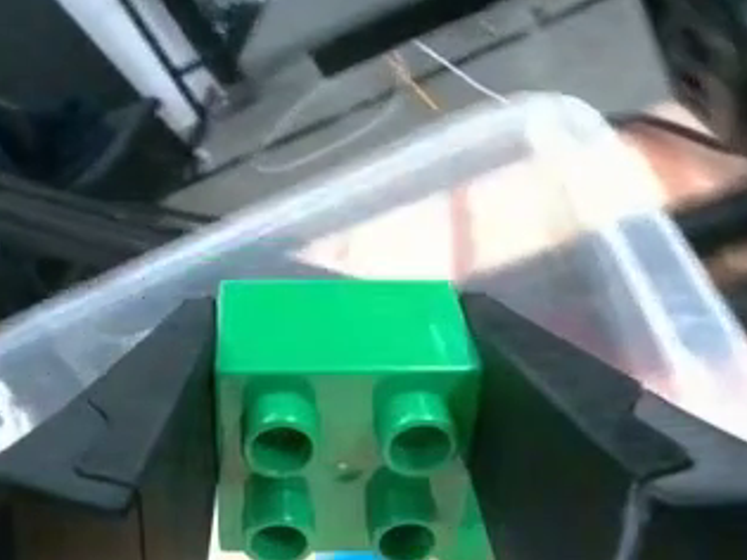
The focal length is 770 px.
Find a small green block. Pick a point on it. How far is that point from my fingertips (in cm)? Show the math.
Where the fingertips would meet: pixel (349, 327), depth: about 10.9 cm
Small green block: pixel (347, 414), depth: about 9.2 cm
Forward = object depth - fingertip depth = 9.2 - 10.9 = -1.7 cm
Right of the fingertips: about -0.2 cm
Down from the fingertips: about 0.8 cm
Straight-line distance = sqrt(forward^2 + right^2 + down^2) = sqrt((-1.7)^2 + (-0.2)^2 + 0.8^2) = 1.9 cm
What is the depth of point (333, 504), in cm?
9.8
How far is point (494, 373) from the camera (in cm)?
8.6
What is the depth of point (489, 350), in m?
0.088
